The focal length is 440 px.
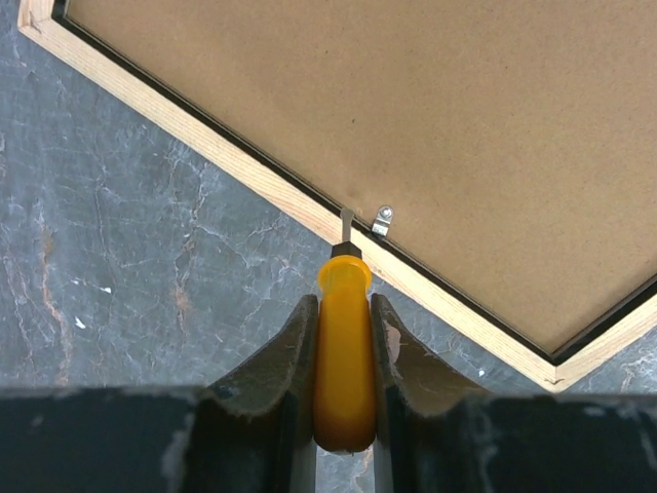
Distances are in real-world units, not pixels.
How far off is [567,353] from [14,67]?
34.1 centimetres

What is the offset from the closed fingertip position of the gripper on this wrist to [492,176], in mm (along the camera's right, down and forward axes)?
(70, -52, 54)

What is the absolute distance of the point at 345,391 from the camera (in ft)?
0.33

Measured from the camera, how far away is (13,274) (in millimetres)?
333

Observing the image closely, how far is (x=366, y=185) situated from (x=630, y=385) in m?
0.20

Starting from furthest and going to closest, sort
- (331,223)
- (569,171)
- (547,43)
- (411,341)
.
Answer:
(331,223) > (569,171) > (547,43) > (411,341)

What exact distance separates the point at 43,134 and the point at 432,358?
0.28 m

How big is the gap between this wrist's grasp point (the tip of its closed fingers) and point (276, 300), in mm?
141

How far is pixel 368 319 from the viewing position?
127 mm

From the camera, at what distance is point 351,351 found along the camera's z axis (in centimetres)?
11.3

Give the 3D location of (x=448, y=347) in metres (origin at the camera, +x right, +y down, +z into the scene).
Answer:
(0.073, 0.062, 0.268)

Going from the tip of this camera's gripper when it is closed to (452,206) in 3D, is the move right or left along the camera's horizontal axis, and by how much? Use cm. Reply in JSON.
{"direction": "right", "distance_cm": 5.5}

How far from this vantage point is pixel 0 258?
12.92 inches

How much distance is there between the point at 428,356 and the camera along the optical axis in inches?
3.58

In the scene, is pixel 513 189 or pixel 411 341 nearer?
pixel 411 341

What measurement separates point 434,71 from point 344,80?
4.0 centimetres

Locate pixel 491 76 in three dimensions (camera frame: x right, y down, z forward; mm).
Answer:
(69, -72, 184)

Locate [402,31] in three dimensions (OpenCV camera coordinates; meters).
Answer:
(0.031, -0.090, 0.185)

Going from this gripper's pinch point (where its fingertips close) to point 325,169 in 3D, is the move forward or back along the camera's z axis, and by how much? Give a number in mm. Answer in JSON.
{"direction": "forward", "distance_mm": 75}

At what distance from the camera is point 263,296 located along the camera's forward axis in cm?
28.5

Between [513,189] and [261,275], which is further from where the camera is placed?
[261,275]

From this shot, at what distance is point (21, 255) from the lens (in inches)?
12.65

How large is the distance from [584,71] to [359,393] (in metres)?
0.16

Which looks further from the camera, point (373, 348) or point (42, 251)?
point (42, 251)

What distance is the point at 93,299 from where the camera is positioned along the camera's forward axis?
32.4cm

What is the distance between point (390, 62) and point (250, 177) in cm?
8.6

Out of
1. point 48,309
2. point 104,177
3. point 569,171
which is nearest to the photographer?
point 569,171
